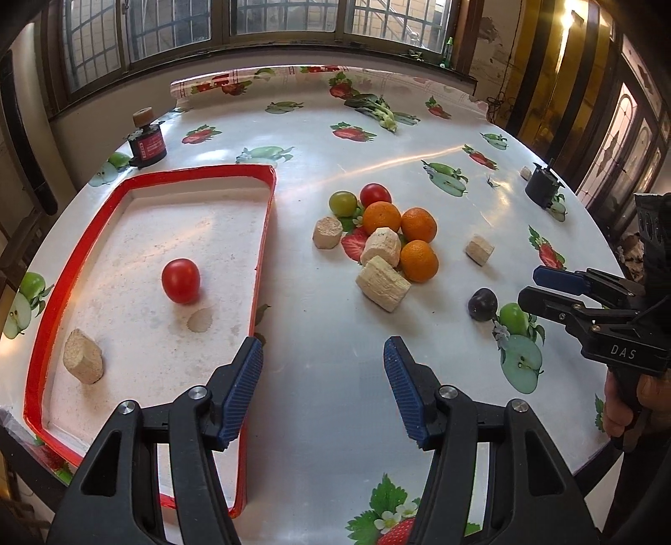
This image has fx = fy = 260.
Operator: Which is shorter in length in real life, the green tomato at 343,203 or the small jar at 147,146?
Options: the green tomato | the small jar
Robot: the green tomato
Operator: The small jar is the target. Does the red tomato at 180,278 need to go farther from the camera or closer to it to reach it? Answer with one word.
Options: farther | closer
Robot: farther
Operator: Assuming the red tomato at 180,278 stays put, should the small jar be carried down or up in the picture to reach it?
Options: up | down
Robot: down
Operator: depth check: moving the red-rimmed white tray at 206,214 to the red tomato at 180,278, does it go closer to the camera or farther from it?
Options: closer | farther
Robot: closer
